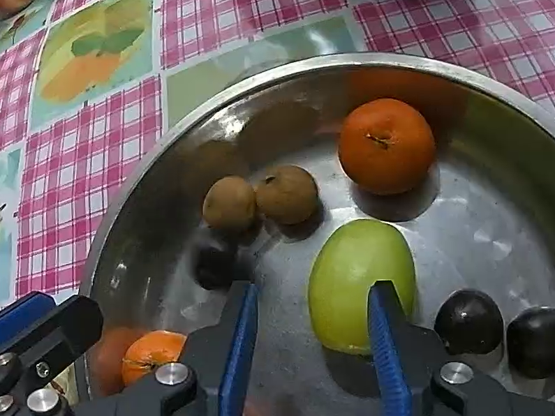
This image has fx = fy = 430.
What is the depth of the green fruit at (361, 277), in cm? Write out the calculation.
Real size ≈ 4.8 cm
Endpoints: (361, 219), (361, 354)
Size in the image = 354 − 219 = 135 px
Distance from the camera = focal length × real size / size in the image = 430 × 4.8 / 135 = 15.3 cm
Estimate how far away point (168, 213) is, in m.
0.19
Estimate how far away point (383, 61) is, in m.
0.17
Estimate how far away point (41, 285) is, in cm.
21.4
